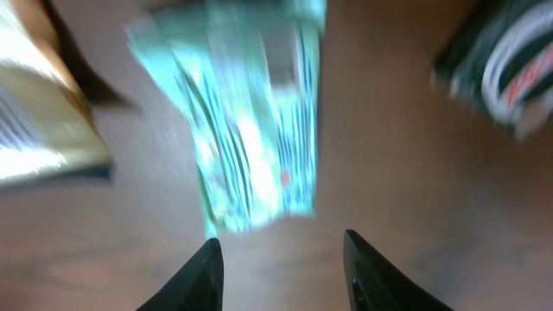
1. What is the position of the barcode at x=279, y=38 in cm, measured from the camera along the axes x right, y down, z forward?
(0.2, -4.8, 11.7)
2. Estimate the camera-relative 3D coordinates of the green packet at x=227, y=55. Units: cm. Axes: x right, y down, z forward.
(-1.9, -4.1, 11.5)
